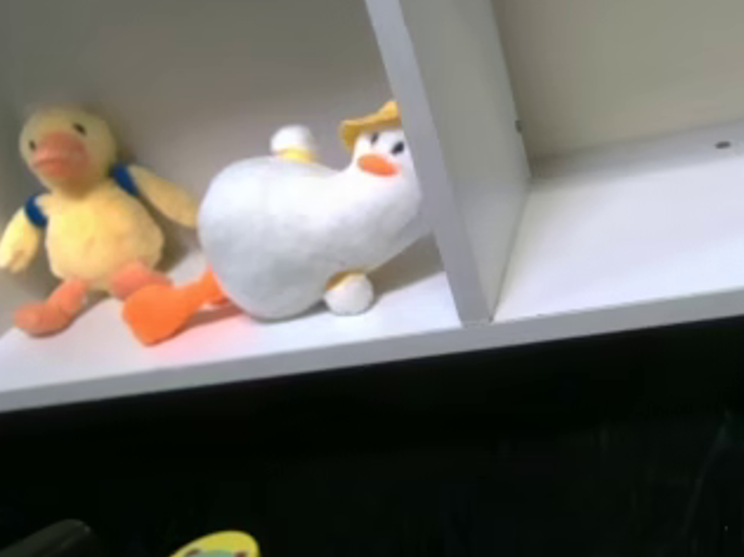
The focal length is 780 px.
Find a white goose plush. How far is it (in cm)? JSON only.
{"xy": [305, 225], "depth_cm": 34.3}
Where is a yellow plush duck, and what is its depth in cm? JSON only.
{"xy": [90, 213], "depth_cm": 45.0}
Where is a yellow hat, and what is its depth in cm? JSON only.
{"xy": [379, 121], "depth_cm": 35.2}
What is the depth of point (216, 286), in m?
0.401
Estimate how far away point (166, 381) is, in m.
0.367
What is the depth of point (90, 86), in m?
0.473
